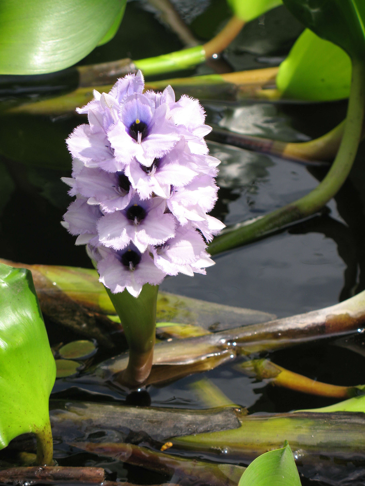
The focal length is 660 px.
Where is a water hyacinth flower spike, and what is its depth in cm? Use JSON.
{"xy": [142, 186], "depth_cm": 29.7}
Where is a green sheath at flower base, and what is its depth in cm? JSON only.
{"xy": [138, 332], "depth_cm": 34.0}
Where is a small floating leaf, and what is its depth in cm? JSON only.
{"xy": [78, 350], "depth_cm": 39.3}
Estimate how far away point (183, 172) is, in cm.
30.1
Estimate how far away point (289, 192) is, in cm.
49.5
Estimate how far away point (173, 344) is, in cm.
39.0
